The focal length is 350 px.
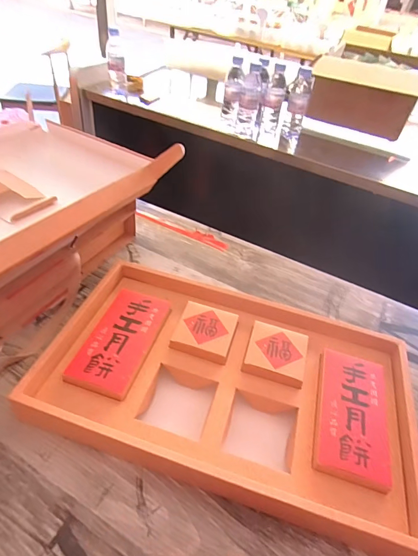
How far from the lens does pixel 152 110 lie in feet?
3.690

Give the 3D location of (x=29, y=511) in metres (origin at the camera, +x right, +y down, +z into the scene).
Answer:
(-0.197, 0.257, 0.387)

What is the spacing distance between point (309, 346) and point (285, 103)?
809 mm

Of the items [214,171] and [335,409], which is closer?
[335,409]

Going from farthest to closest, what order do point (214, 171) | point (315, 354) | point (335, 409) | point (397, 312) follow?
point (214, 171) → point (397, 312) → point (315, 354) → point (335, 409)

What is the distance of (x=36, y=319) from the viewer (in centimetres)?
57.9

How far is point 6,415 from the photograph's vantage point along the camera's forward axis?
0.458 m

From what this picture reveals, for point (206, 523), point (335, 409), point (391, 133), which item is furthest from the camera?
point (391, 133)

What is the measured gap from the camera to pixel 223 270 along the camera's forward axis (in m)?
0.718

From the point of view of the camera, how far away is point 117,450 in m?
0.440

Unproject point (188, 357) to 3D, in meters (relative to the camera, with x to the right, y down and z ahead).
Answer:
(-0.030, 0.115, 0.509)

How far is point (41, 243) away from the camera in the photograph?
0.448 m

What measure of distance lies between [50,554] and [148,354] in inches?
9.32

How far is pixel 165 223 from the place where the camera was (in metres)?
0.820

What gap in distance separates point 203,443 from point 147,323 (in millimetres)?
188

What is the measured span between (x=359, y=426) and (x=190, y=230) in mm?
526

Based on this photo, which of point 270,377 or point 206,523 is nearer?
point 206,523

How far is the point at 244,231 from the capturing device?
1448 mm

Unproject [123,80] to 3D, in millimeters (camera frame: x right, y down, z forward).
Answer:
(-287, -667, 1188)

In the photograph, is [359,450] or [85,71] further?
[85,71]

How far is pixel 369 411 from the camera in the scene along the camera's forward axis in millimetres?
456

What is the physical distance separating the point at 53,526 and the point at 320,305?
1.715ft

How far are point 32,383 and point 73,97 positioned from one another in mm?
1130
